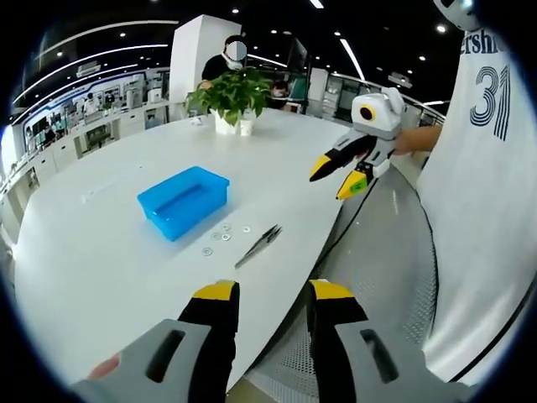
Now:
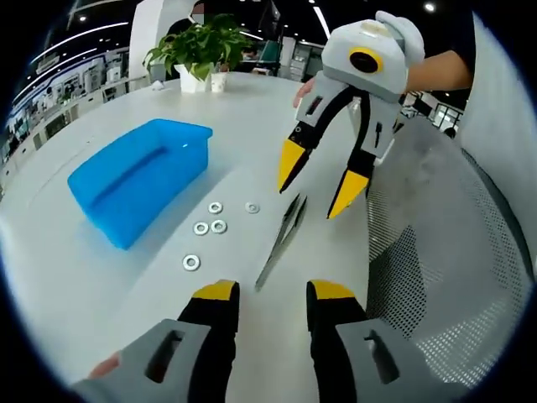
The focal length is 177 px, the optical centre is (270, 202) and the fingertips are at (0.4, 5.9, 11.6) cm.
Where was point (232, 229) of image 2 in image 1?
[233, 239]
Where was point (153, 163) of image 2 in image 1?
[192, 195]
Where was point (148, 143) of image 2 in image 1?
[190, 181]
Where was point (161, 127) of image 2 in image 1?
[198, 173]
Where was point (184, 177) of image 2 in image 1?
[210, 208]
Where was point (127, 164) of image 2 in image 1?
[175, 193]
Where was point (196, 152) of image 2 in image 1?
[219, 194]
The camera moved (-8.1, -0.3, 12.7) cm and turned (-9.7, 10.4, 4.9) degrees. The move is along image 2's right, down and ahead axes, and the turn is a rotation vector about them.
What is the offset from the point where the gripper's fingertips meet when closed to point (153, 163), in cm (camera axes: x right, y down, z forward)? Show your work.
In image 1: (192, 195)
Lens distortion: too large to triangulate
Depth by eye ≈ 21.1 cm
Right of the camera ≈ -17.1 cm
Down from the camera ≈ -5.7 cm
Offset = (right, down, depth) − fingertips = (-17.1, -5.7, 21.1) − (0.4, 5.9, 11.6) = (-17.5, -11.6, 9.5) cm
Would closing now pinch that exact spot? no
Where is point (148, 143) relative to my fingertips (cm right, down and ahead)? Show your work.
In image 1: (190, 181)
Lens distortion: too large to triangulate
Depth by eye ≈ 21.1 cm
Right of the camera ≈ -18.5 cm
Down from the camera ≈ -9.0 cm
Offset = (right, down, depth) − fingertips = (-18.5, -9.0, 21.1) − (0.4, 5.9, 11.6) = (-18.9, -14.9, 9.5) cm
Would closing now pinch that exact spot? no
